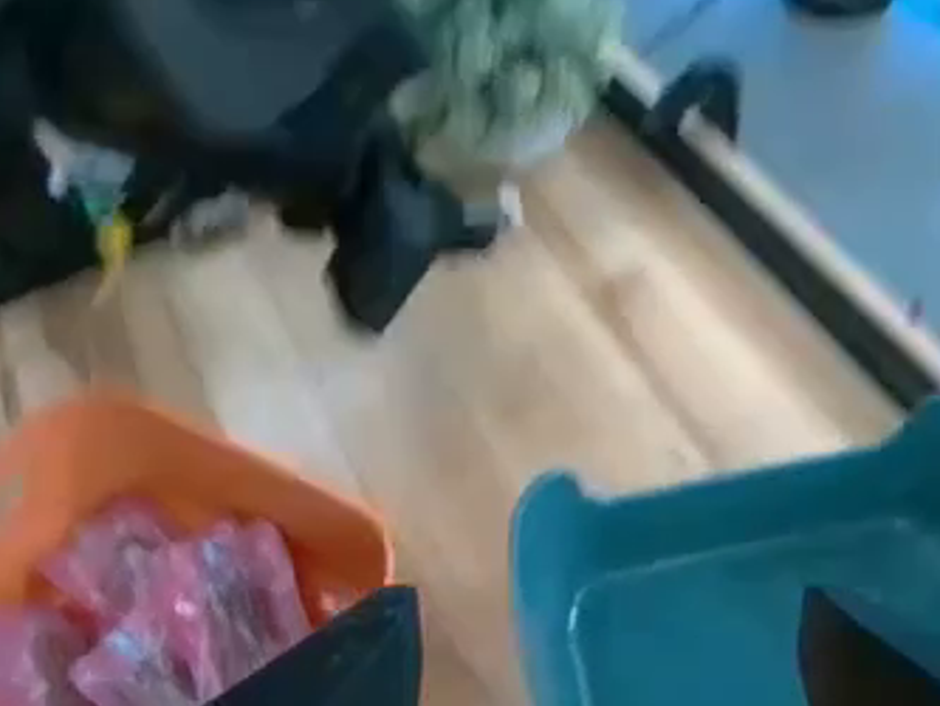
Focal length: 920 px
Comparing the pink packet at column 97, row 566 with the teal bin at column 667, row 574, the object farther away from the gripper's fingertips is the pink packet.
For the orange bin at column 103, row 447 to end up where the pink packet at column 97, row 566 is, the camera-frame move is 0.00 m left, 0.06 m down and 0.00 m back.
